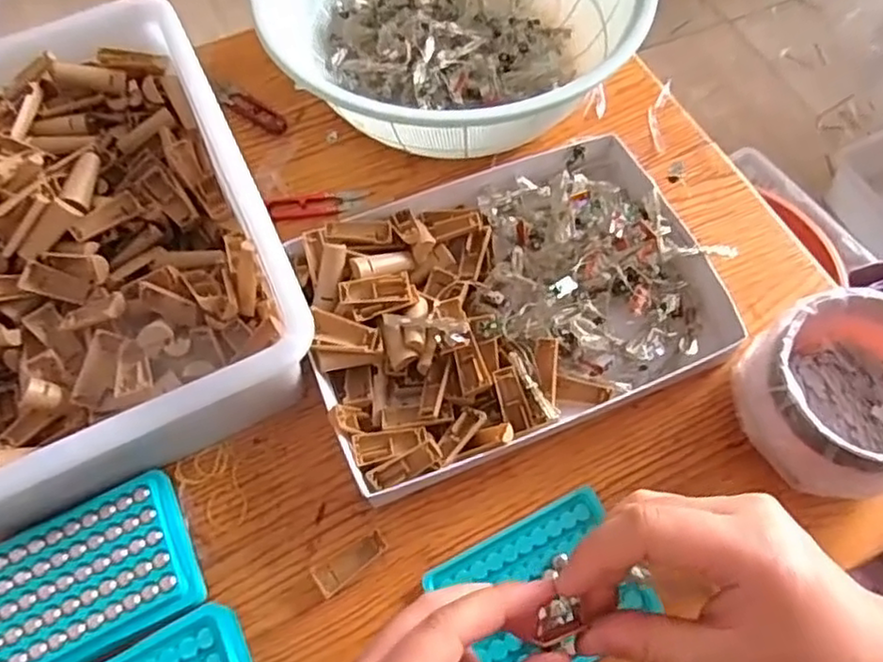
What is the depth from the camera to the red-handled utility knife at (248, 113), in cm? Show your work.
Opposite edges: (215, 89), (287, 129)
Physical span across the view ≈ 7.8 cm
Span in pixels = sqrt((287 - 215)^2 + (129 - 89)^2) = 82 px
Focal length ≈ 660 px
Depth = focal length * physical span / span in pixels = 660 * 7.8 / 82 = 62.8 cm
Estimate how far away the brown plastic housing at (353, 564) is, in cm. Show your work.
Opposite edges: (316, 587), (384, 542)
Physical span across the view ≈ 5.5 cm
Span in pixels = sqrt((384 - 316)^2 + (587 - 542)^2) = 82 px
Depth = focal length * physical span / span in pixels = 660 * 5.5 / 82 = 44.3 cm
